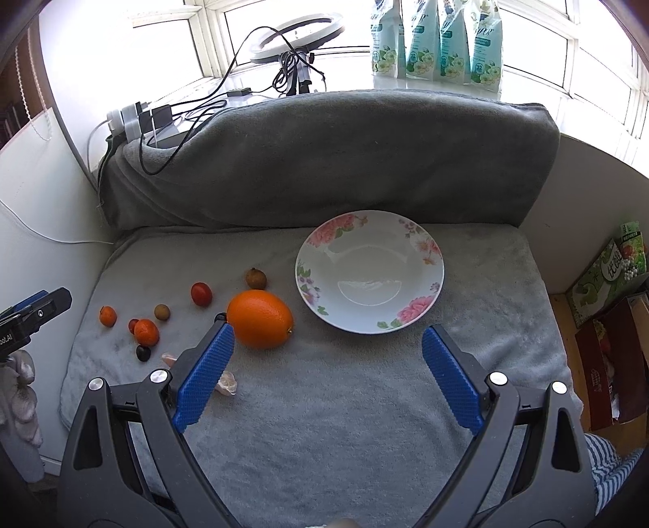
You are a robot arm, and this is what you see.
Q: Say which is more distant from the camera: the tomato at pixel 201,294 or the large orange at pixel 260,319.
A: the tomato
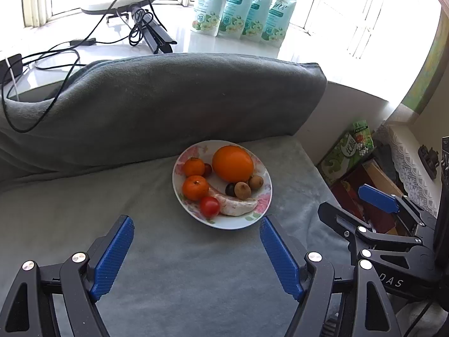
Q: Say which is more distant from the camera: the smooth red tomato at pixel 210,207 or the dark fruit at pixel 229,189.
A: the dark fruit
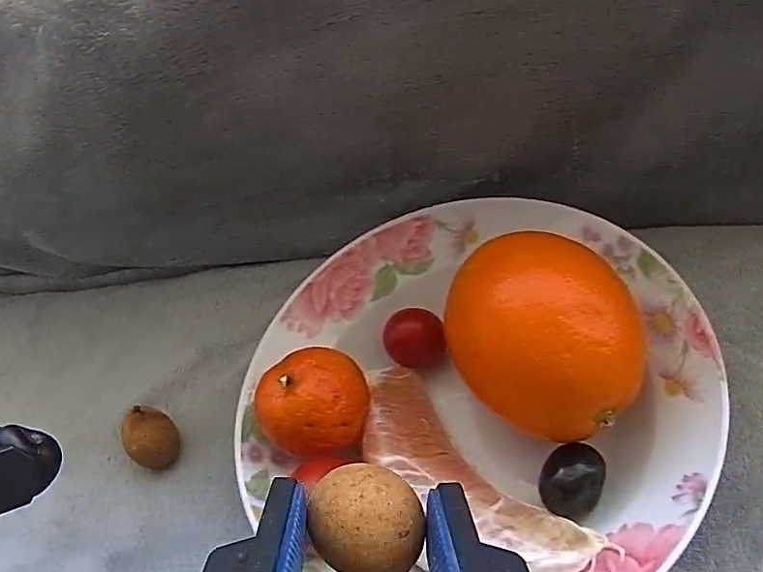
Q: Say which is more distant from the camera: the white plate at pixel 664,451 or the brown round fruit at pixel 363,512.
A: the white plate
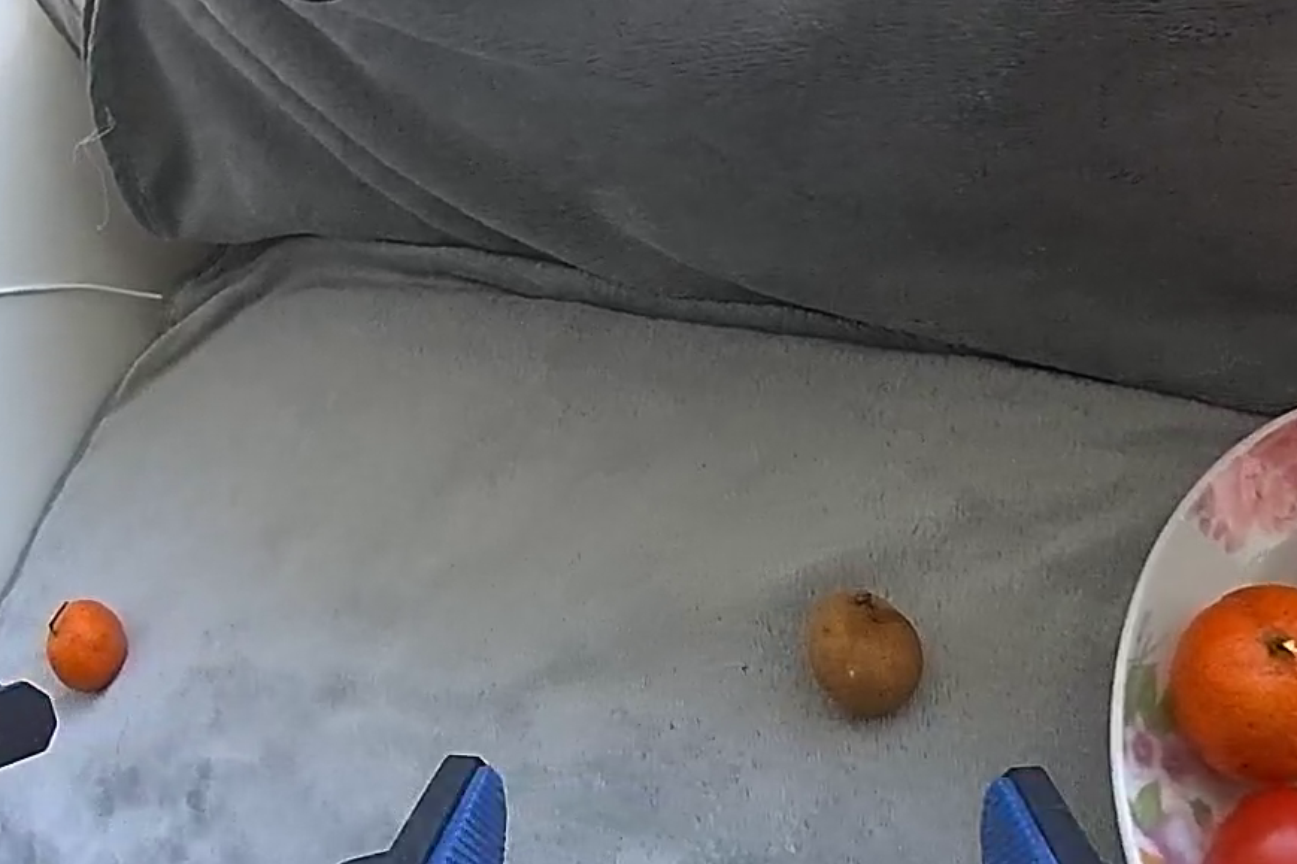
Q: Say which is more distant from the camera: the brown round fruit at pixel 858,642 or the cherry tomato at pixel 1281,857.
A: the brown round fruit
